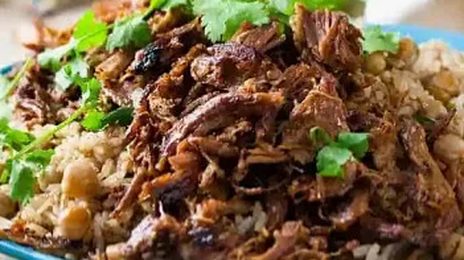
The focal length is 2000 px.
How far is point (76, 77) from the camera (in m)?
0.82
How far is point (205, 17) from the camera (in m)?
0.80
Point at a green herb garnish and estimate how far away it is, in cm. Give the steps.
Position in the image: (226, 9)
Endpoints: (192, 3), (269, 16)
Size in pixels = √((269 - 192)² + (16 - 3)²) = 78 px
True size ≈ 3.1 cm
Depth = focal length × true size / size in pixels = 2000 × 3.1 / 78 = 79.5 cm
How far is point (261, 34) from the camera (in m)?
0.78
